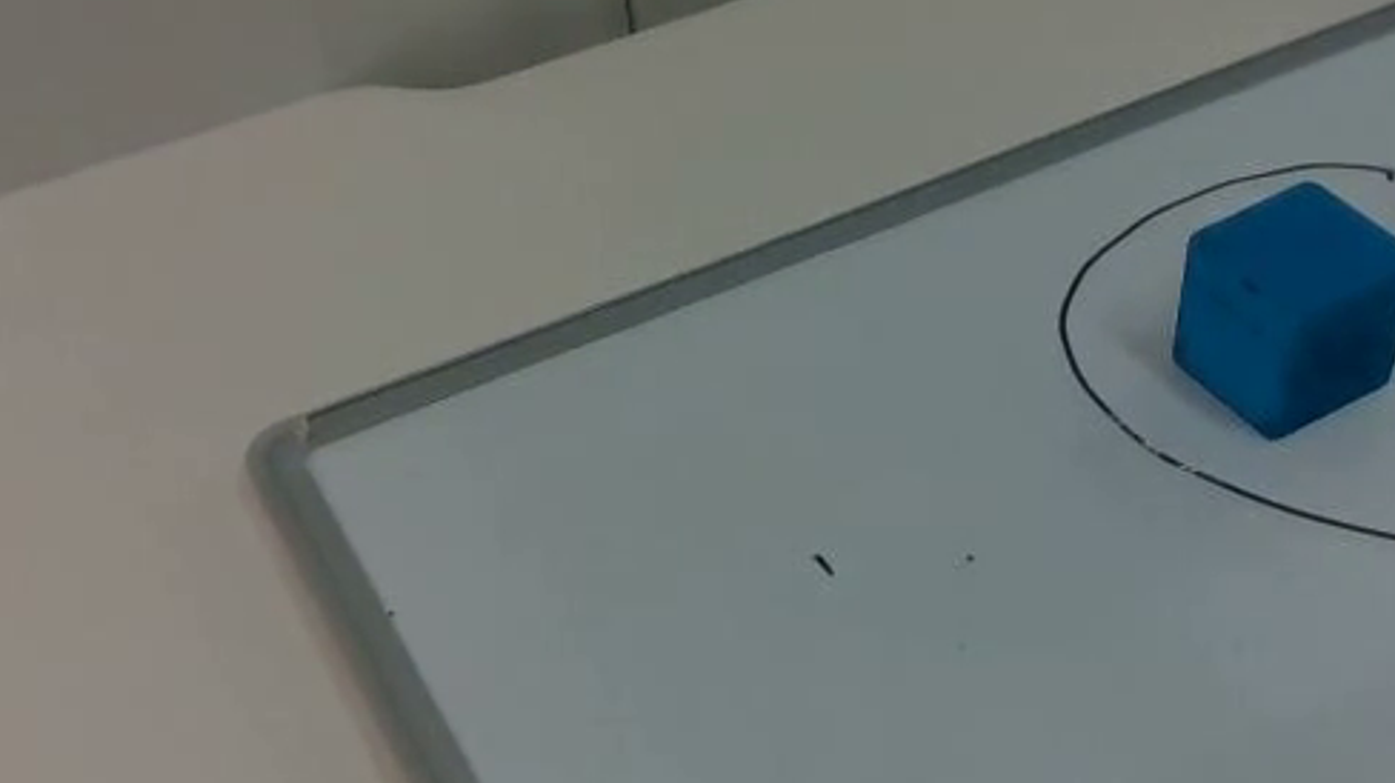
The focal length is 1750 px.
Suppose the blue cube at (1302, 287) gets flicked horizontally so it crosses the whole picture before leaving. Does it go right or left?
Left.
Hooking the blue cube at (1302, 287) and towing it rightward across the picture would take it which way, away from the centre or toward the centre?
Away from the centre.
